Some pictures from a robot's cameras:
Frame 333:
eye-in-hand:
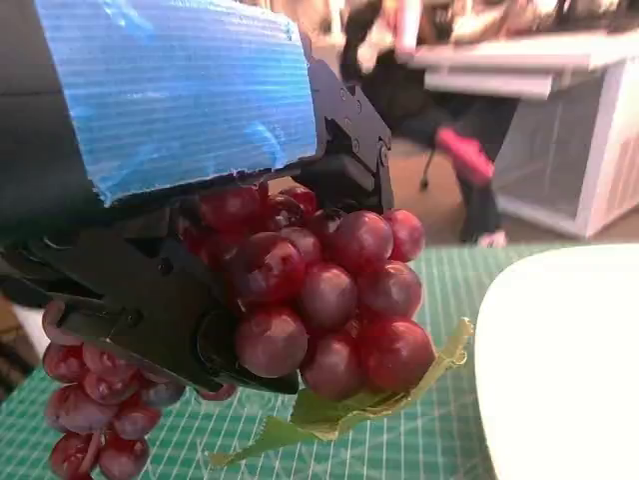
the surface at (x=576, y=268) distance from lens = 24.8 cm
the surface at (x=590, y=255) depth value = 24.9 cm
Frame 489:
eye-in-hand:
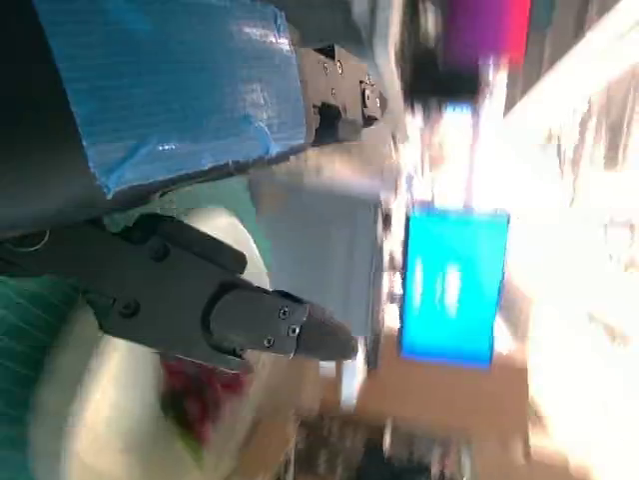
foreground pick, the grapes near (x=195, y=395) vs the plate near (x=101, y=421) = the plate
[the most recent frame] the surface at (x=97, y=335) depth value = 21.3 cm
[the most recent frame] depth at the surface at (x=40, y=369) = 22.7 cm
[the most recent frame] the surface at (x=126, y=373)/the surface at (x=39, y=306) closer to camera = the surface at (x=39, y=306)
